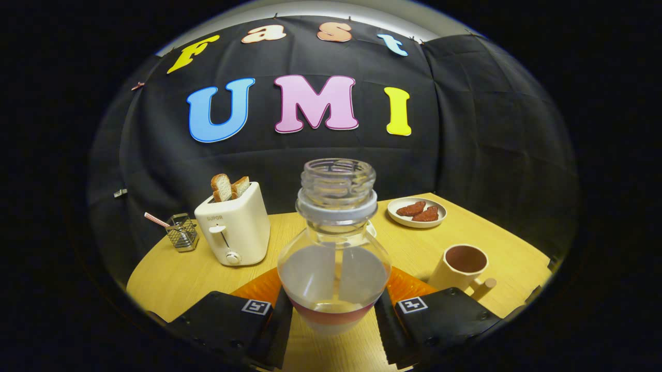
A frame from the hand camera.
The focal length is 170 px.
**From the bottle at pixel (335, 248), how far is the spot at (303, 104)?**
The distance of the bottle at pixel (335, 248) from the spot at (303, 104) is about 675 millimetres.

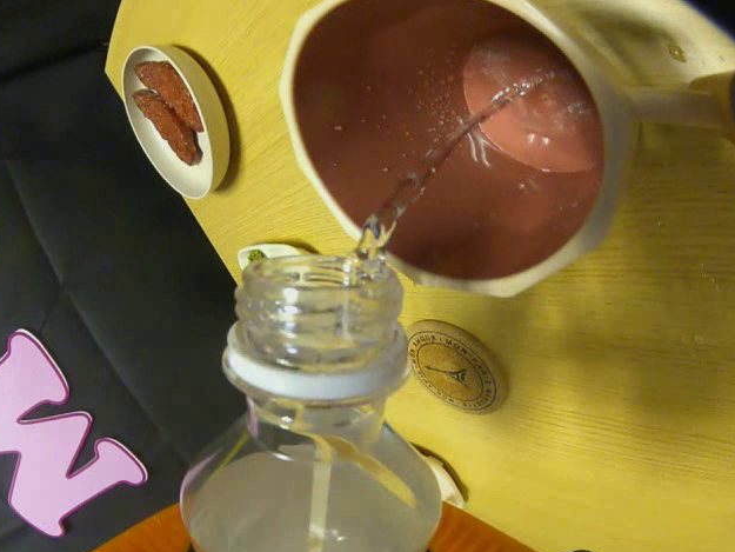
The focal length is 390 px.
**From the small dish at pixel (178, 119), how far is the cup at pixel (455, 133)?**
The distance of the small dish at pixel (178, 119) from the cup at pixel (455, 133) is about 314 millimetres.

